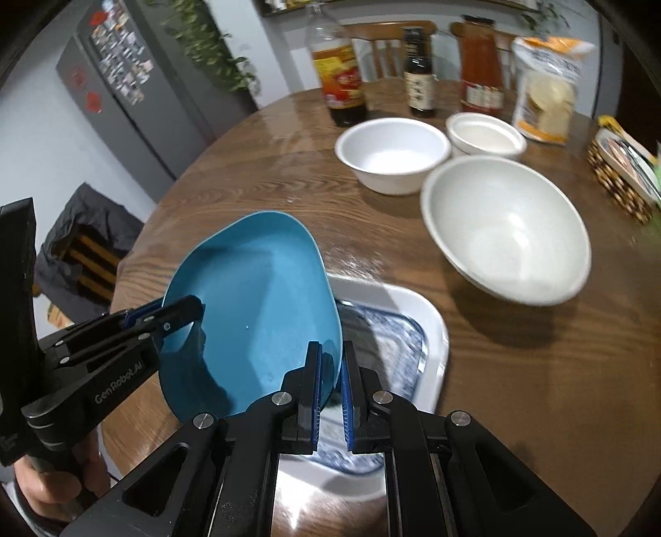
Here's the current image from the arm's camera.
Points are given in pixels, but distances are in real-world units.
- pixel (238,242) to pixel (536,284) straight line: 242 mm
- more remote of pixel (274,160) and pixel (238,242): pixel (274,160)
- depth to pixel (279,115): 477 mm
